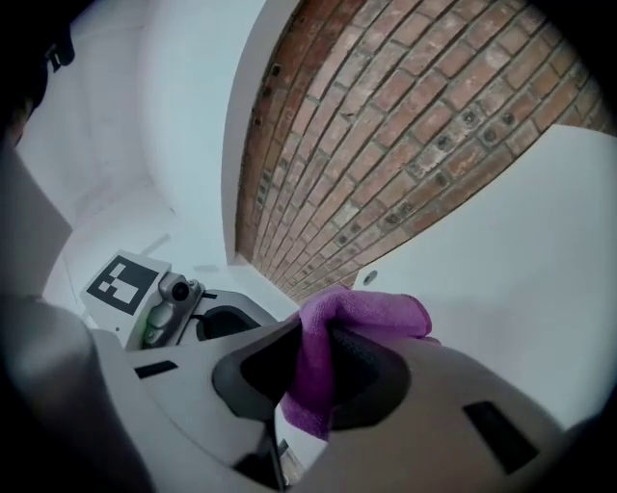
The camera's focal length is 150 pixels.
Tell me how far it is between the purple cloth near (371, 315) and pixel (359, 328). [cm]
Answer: Best guess: 1.2 cm.
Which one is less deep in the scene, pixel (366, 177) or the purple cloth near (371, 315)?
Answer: the purple cloth near (371, 315)
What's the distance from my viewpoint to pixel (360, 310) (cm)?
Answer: Roughly 9.1 cm from the viewpoint.
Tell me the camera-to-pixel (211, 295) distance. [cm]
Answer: Roughly 13.7 cm from the viewpoint.
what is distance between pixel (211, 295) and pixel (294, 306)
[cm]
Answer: Roughly 118.9 cm.
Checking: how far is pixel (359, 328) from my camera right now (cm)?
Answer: Estimated at 8.7 cm.
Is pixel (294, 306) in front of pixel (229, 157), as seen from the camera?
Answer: no
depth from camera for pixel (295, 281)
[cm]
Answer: Looks like 99.1 cm.
